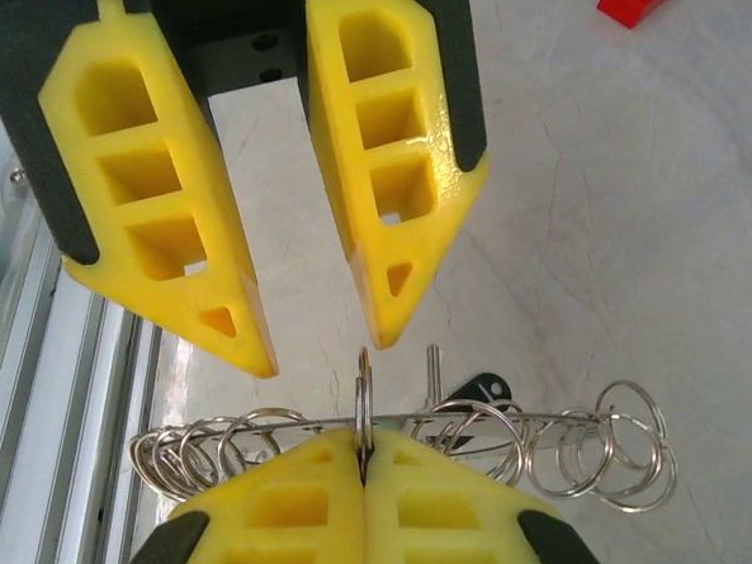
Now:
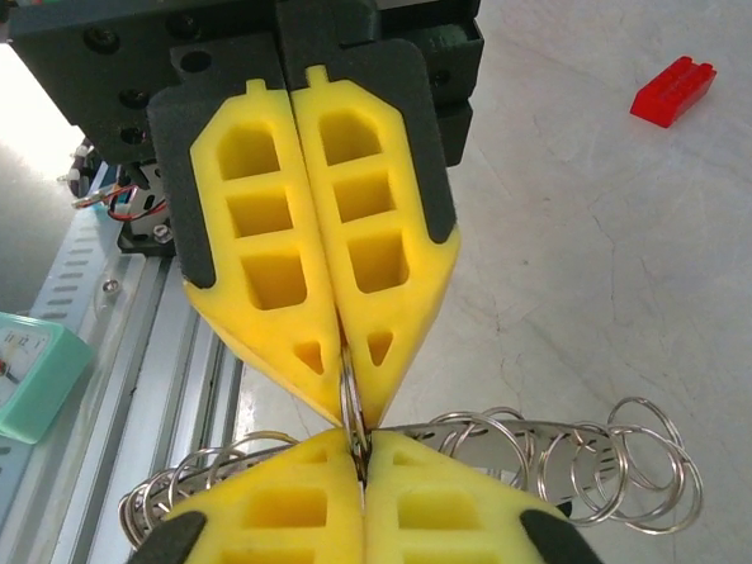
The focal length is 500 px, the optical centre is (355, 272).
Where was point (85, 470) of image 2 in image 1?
[5, 374]
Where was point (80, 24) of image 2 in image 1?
moved
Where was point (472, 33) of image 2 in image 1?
moved
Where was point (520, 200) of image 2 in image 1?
hidden
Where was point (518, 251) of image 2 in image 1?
hidden
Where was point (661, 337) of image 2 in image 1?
[591, 253]
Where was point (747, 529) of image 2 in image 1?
[635, 428]
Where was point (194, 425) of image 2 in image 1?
[120, 329]
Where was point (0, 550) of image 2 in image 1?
out of view
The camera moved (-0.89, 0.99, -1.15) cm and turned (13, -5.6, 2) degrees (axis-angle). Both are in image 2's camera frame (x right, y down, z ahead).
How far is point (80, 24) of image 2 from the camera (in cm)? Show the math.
In image 1: it moved, so can't triangulate
Depth ≈ 9.3 cm
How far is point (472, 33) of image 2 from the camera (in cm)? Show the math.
In image 1: it moved, so can't triangulate
Depth ≈ 12.8 cm
